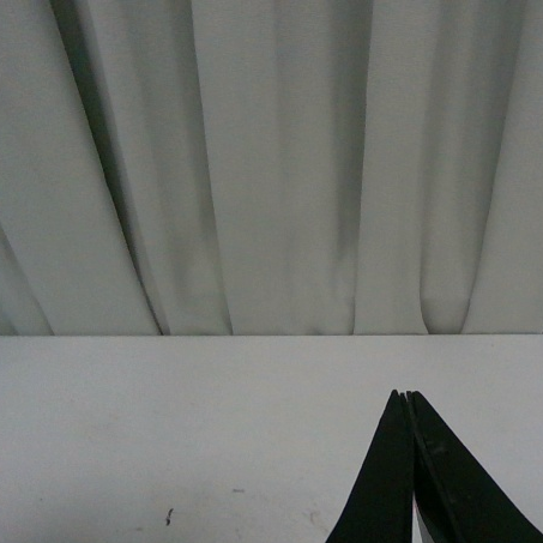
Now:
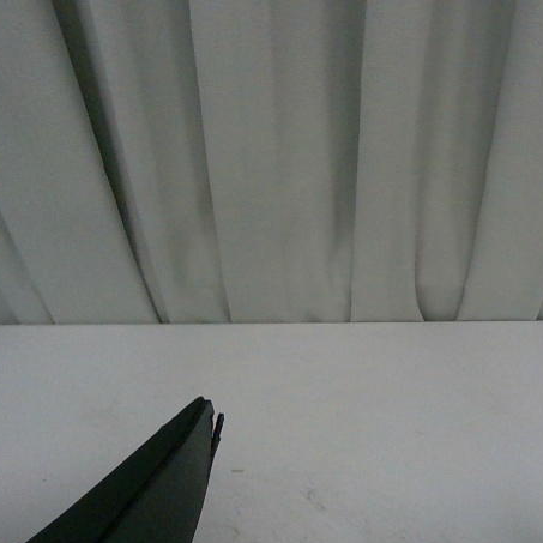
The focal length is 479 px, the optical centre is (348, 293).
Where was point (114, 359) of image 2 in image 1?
[114, 371]
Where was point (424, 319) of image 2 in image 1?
[429, 332]
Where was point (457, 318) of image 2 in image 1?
[462, 331]
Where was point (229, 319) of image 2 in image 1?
[231, 331]
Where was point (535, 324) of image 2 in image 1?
[541, 337]
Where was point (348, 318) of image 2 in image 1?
[351, 330]
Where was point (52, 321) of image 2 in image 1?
[51, 333]
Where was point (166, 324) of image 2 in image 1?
[166, 336]
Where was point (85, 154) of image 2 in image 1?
[85, 165]
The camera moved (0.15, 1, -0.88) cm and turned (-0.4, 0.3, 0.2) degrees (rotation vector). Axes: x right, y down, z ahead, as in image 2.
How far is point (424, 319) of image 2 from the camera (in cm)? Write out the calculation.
In image 1: (429, 332)
Lens distortion: small
With the camera's turn undone = (429, 332) rotated by (0.4, -0.3, -0.2) degrees = (427, 328)
Disparity in y = 328 − 319 = 9 px, too small to triangulate
Depth by eye ≈ 57.2 cm
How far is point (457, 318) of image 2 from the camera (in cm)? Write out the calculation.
In image 1: (462, 331)
Lens distortion: small
With the camera's turn undone = (462, 331) rotated by (0.4, -0.3, -0.2) degrees = (459, 327)
Disparity in y = 327 − 318 = 9 px, too small to triangulate
Depth by eye ≈ 56.8 cm
